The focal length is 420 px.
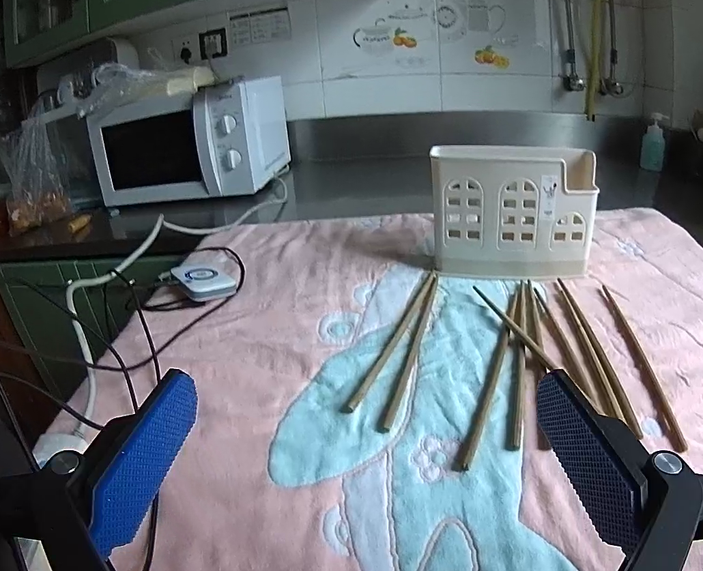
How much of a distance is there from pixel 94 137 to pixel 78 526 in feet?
3.476

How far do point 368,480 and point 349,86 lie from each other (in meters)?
1.060

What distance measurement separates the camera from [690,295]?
377 millimetres

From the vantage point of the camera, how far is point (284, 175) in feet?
3.393

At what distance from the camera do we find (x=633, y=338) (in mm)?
334

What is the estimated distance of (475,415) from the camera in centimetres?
30.0

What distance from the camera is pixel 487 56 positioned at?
39.04 inches

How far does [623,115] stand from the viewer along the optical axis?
3.283 feet

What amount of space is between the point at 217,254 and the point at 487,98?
87.4 centimetres

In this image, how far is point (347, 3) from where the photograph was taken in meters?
0.955

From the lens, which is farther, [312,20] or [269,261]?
[312,20]

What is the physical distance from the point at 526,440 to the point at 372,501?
118 millimetres

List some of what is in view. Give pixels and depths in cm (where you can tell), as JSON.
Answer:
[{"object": "power strip", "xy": [59, 447]}, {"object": "white microwave", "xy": [188, 147], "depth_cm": 83.4}, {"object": "pink towel", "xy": [260, 563], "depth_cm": 20.9}, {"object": "cream utensil holder", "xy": [509, 215], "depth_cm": 43.5}]

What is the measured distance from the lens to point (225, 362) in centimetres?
38.2

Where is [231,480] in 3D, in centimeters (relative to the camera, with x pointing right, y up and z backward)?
(-8.4, -13.8, -26.5)

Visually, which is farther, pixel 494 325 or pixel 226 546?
pixel 494 325

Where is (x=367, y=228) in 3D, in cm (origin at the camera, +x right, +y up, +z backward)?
(2.4, 8.6, -63.6)

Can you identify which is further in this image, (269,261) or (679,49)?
(679,49)
